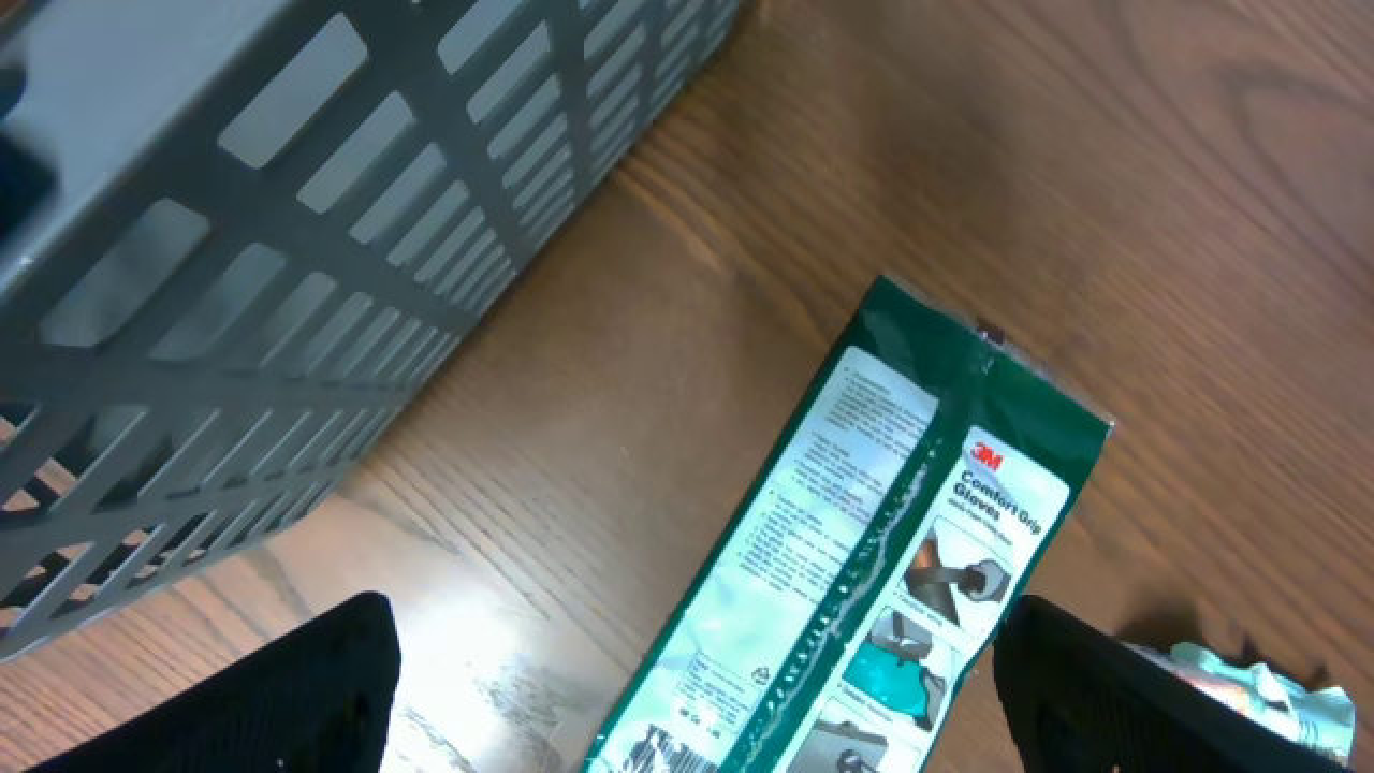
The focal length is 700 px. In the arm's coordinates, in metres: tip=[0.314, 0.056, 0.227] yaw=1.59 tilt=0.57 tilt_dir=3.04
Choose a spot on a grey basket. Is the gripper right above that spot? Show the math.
Grey basket: at (288, 228)
Going straight down, the gripper lands at: (649, 515)
Offset right in the image ≈ -0.070 m
Offset up in the image ≈ 0.064 m
Image right, in the arm's axes = (cos(yaw), sin(yaw)) = (cos(1.59), sin(1.59)) = (-0.019, 1.000)
Image up, in the arm's axes = (-sin(yaw), cos(yaw)) = (-1.000, -0.019)
Move = offset right * image right + offset up * image up = -0.070 * (-0.019, 1.000) + 0.064 * (-1.000, -0.019) = (-0.063, -0.071) m
Target = tip + move = (0.314, 0.056) + (-0.063, -0.071) = (0.251, -0.015) m
Distance to move = sqrt((-0.063)^2 + (-0.071)^2) = 0.095 m
Lined up (within 0.02 m)? 0.095 >= 0.02, so no
